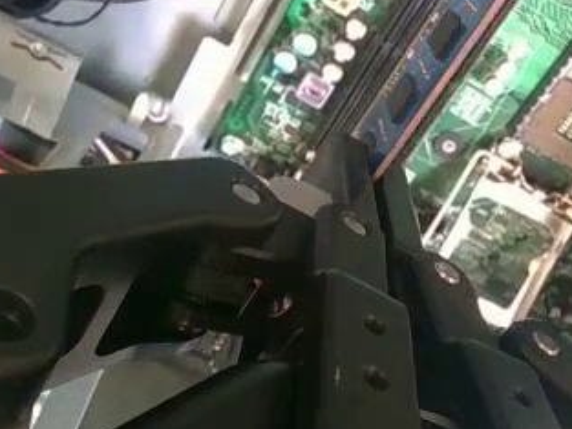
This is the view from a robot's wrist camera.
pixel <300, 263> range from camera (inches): 4.4
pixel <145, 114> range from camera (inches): 10.7
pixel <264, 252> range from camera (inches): 4.4
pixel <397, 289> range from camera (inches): 4.6
